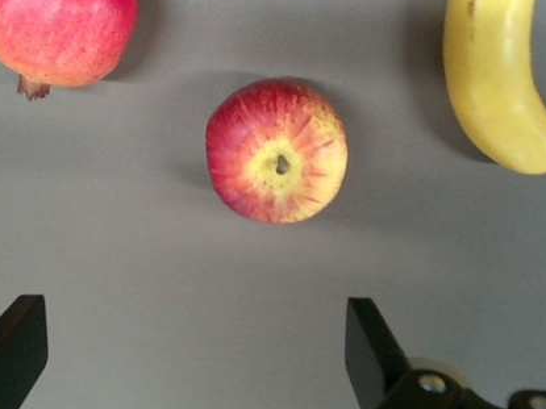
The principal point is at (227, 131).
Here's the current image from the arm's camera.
Query: Quick one: the apple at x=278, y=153 relative to the gripper fingertips, in centimetres, axes x forward, y right, z down?
Result: (7.8, 3.4, -5.2)
